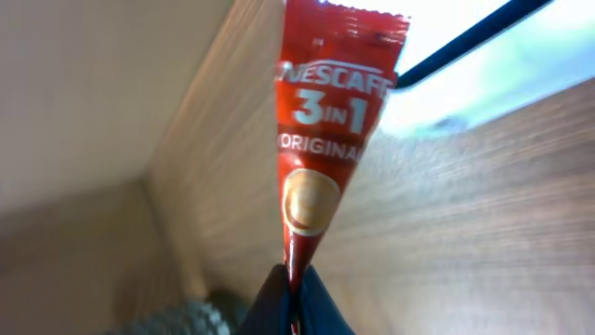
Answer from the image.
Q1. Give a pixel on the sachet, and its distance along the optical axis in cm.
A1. (324, 140), 7.5 centimeters

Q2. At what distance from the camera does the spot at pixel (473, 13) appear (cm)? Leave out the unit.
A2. 14.4

